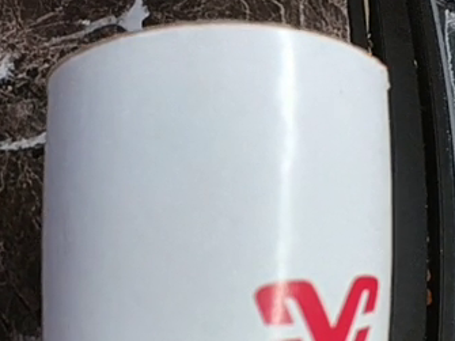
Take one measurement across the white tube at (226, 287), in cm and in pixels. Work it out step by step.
Physical span ≈ 5.2 cm
Opposite edges: (42, 287), (390, 287)
Span in the image = 390 - 42 = 348 px
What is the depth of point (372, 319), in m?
0.062
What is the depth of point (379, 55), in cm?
22.6
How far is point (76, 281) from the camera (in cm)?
6.0
